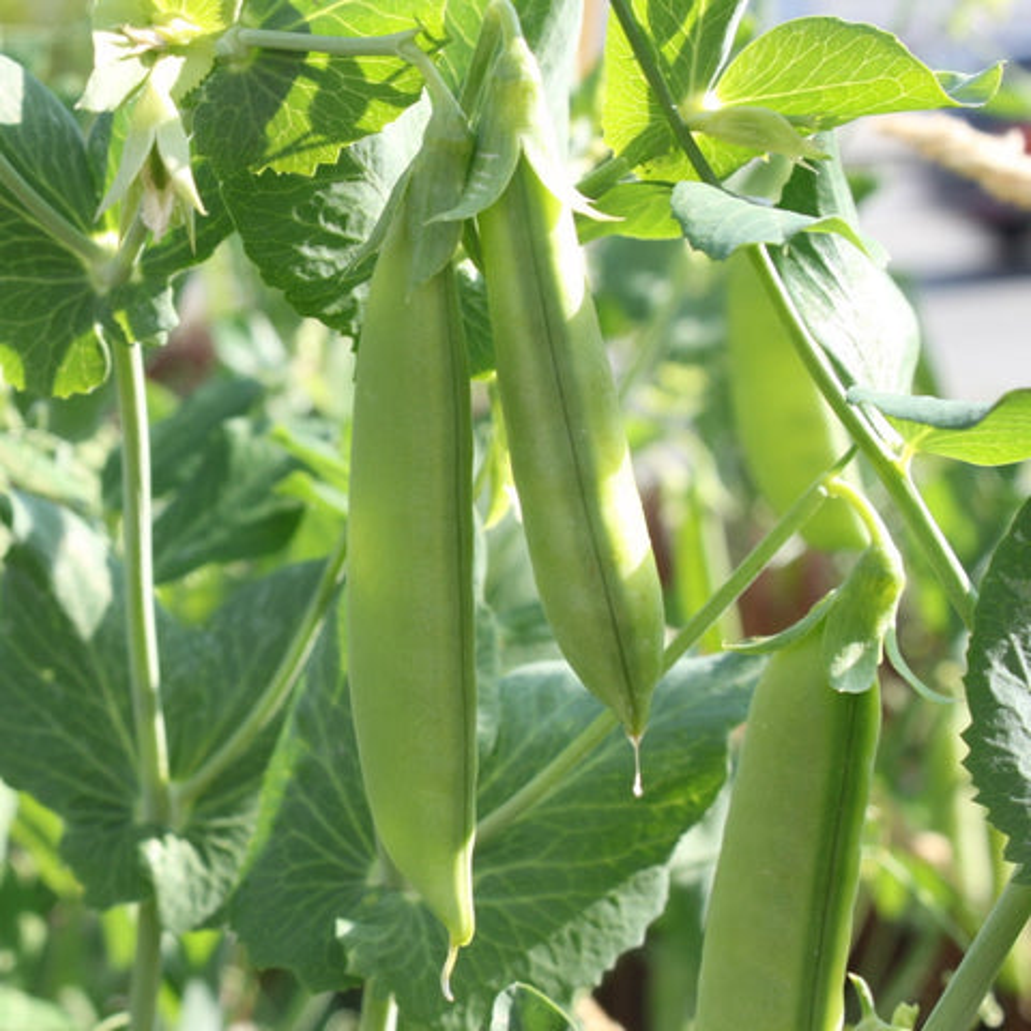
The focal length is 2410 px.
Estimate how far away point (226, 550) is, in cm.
35.9
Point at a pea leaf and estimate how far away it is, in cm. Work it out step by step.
Pixel: (518, 868)
Opposite edges: (235, 924), (720, 770)
Apparent span = √((720 - 235)² + (924 - 770)²) = 509 px
True span ≈ 6.0 cm
Distance from the camera = focal length × true span / apparent span = 2410 × 6.0 / 509 = 28.4 cm
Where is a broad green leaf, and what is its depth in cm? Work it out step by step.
Pixel: (840, 76)
Opposite edges: (727, 69), (997, 82)
Apparent span = √((997 - 727)² + (82 - 69)²) = 270 px
True span ≈ 2.6 cm
Distance from the camera = focal length × true span / apparent span = 2410 × 2.6 / 270 = 23.2 cm
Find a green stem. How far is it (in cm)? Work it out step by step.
Pixel: (140, 583)
Opposite edges: (127, 346), (157, 823)
Apparent span = √((157 - 127)² + (823 - 346)²) = 478 px
True span ≈ 5.5 cm
Distance from the camera = focal length × true span / apparent span = 2410 × 5.5 / 478 = 27.7 cm
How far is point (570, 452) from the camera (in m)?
0.213
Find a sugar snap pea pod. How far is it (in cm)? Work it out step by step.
Pixel: (417, 546)
Opposite edges: (437, 114), (449, 965)
Apparent span = √((449 - 437)² + (965 - 114)²) = 851 px
True span ≈ 7.7 cm
Distance from the camera = focal length × true span / apparent span = 2410 × 7.7 / 851 = 21.8 cm
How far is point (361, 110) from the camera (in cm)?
23.8
